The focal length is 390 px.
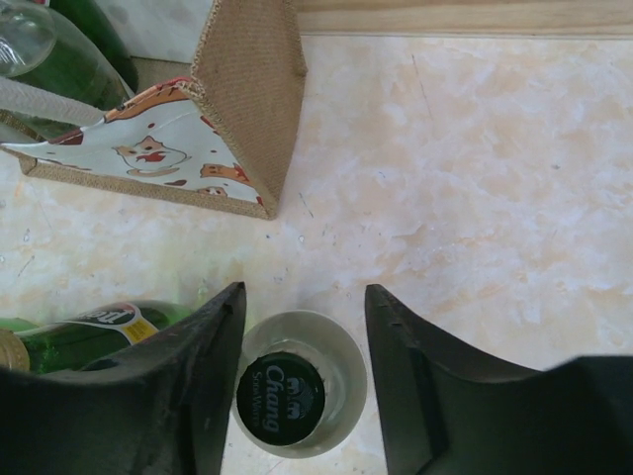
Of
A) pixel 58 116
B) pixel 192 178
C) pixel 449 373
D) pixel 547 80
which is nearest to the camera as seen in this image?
pixel 449 373

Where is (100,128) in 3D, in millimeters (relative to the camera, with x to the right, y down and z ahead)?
(-96, -50, 170)

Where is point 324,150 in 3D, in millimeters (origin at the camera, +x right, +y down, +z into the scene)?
(7, -73, 318)

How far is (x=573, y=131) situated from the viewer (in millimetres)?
313

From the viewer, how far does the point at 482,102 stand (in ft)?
1.06

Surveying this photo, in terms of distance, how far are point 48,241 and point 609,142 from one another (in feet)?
1.50

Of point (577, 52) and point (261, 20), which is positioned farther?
point (577, 52)

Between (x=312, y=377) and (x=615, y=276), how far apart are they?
278 millimetres

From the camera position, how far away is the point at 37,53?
0.20 metres

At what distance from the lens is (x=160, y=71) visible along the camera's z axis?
1.112 feet

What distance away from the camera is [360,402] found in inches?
6.29

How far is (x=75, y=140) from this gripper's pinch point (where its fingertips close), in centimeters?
12.5

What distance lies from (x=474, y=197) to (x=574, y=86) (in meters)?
0.14

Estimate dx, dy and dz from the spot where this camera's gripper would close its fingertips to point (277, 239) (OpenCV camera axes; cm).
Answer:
(-2.6, -2.1, 15.1)

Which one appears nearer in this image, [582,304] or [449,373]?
[449,373]

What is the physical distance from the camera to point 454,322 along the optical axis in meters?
0.28

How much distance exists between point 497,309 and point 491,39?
0.773 ft

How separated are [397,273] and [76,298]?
245 mm

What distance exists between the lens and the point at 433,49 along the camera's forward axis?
0.34m

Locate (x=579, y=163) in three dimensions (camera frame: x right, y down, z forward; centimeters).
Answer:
(20.9, -6.1, 30.5)

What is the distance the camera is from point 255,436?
11.2 centimetres

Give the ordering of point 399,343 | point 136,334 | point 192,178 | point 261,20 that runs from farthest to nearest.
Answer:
point 192,178
point 261,20
point 136,334
point 399,343

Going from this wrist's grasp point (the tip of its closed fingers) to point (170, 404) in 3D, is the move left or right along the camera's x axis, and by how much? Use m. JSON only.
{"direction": "left", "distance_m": 0.023}

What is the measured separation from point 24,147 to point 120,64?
0.17 m

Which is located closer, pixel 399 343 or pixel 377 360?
pixel 399 343

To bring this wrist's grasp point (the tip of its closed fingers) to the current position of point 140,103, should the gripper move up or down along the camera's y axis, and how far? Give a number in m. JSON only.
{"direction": "up", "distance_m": 0.080}

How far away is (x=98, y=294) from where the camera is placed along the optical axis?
0.967 feet
